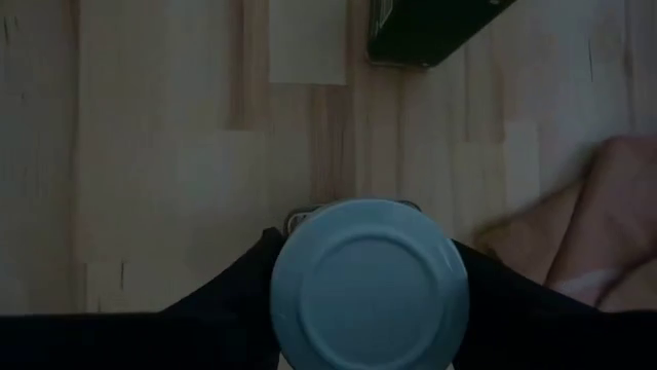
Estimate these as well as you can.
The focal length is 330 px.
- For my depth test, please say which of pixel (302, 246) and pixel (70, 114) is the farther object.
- Pixel (70, 114)
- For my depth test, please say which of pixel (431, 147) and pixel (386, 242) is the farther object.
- Pixel (431, 147)
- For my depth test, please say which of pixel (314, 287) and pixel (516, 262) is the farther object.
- Pixel (516, 262)
